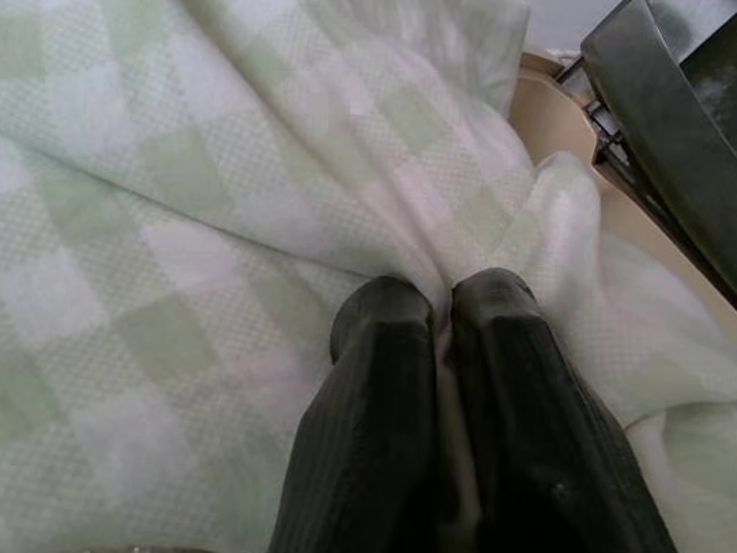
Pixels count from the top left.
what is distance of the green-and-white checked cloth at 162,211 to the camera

approx. 9 cm

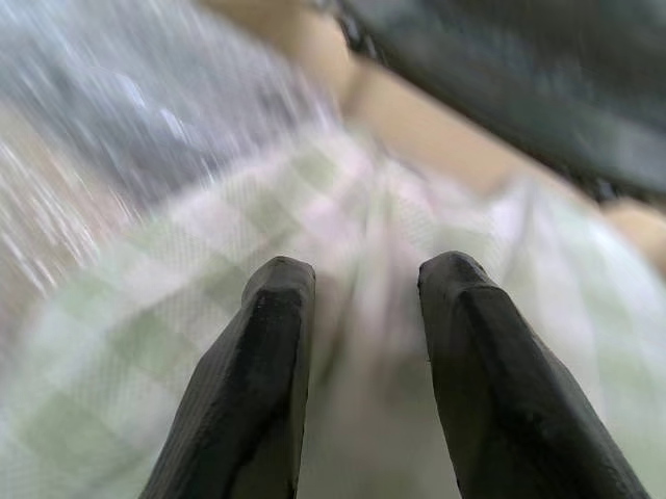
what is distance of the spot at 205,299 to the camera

approx. 10 cm

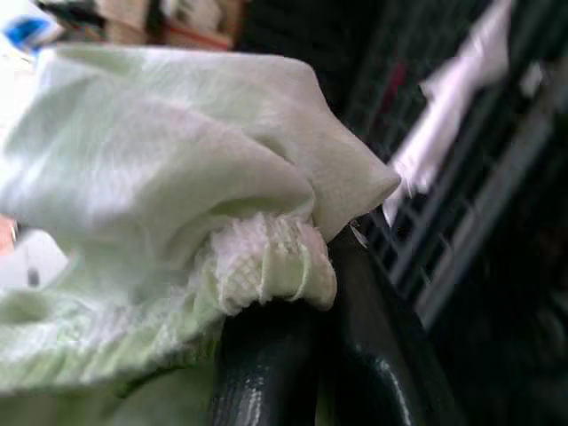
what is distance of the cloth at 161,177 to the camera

approx. 6 cm

